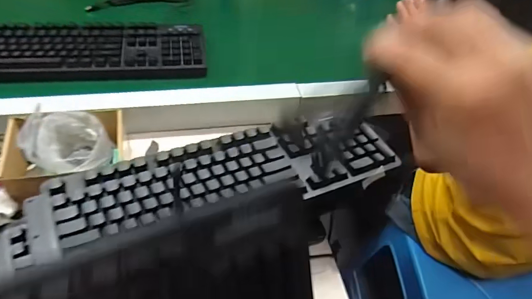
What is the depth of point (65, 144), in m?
0.52
